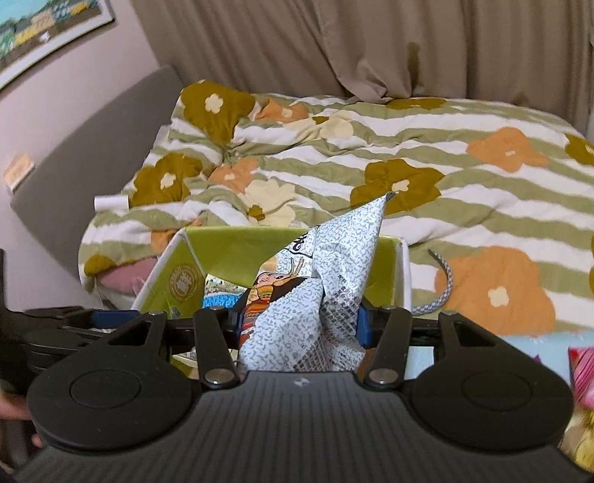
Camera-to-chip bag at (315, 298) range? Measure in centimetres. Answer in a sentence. I'd estimate 10.9 centimetres.
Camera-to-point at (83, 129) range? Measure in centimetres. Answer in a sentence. I'd estimate 81.4 centimetres.
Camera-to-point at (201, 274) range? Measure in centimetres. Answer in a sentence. I'd estimate 32.9 centimetres.
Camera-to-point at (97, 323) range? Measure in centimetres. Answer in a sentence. I'd estimate 20.2 centimetres.
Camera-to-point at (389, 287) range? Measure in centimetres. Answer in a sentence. I'd estimate 25.0 centimetres.
